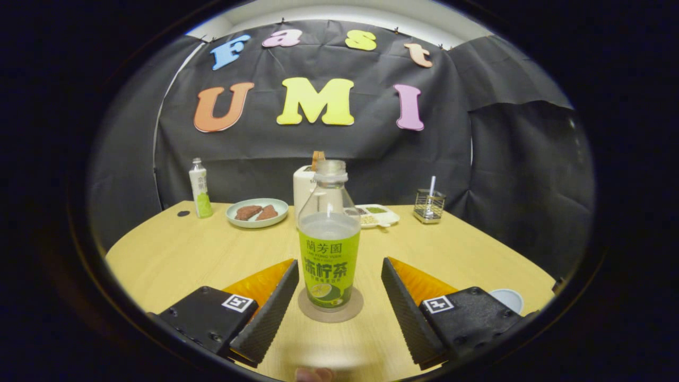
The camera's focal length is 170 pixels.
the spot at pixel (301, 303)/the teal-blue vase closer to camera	Not in the image
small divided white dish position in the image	(378, 214)
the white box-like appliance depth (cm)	39.4
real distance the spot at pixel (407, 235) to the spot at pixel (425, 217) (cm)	11.9
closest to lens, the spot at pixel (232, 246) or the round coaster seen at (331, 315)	round coaster seen at (331, 315)
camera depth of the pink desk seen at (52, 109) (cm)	No pink desk visible
